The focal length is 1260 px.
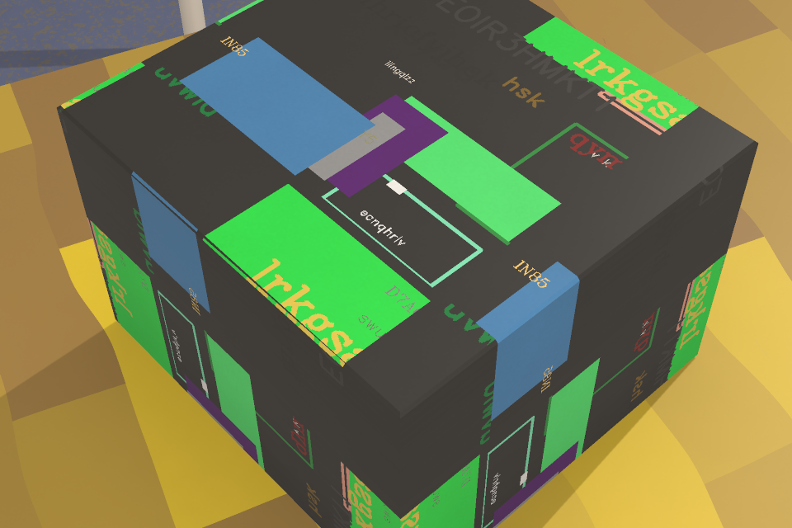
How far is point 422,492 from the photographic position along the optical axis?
281 mm

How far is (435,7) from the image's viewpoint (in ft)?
1.101

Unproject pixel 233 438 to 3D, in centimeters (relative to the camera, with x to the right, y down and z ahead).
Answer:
(-4.4, 4.8, 34.6)

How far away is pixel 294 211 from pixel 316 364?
0.125 ft

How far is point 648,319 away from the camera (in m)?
0.319

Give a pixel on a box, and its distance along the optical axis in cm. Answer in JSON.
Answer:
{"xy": [407, 242], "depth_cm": 28.0}

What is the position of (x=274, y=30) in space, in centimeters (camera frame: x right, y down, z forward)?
(-3.2, -6.1, 32.9)

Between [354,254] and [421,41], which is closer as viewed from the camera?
[354,254]

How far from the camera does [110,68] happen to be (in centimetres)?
45.1

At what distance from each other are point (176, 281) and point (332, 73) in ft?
0.214

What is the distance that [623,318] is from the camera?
306 millimetres

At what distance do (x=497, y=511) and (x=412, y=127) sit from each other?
0.328 ft

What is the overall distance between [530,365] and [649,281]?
0.138ft

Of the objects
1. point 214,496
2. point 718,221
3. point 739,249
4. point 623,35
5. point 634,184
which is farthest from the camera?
point 623,35

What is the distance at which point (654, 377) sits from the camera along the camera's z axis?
34.9 cm

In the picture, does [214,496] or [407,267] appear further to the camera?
[214,496]

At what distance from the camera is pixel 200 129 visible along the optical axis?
305mm

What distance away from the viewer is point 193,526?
33.0 centimetres
